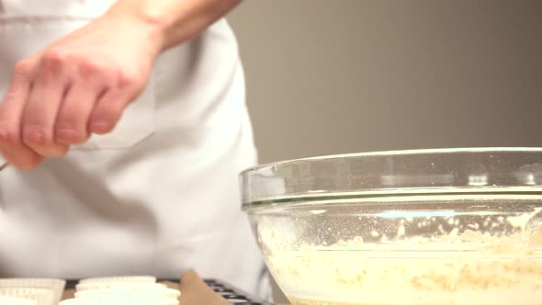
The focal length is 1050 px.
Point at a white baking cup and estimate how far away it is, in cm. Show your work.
Pixel: (131, 291)
Edge pixels: (75, 293), (180, 292)
Apparent size = √((180 − 75)² + (293 − 292)²) = 105 px
Real size ≈ 6.8 cm
Depth = focal length × real size / apparent size = 1050 × 6.8 / 105 = 68.0 cm
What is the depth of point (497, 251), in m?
0.526
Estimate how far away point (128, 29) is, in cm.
78.9
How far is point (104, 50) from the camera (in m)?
0.754
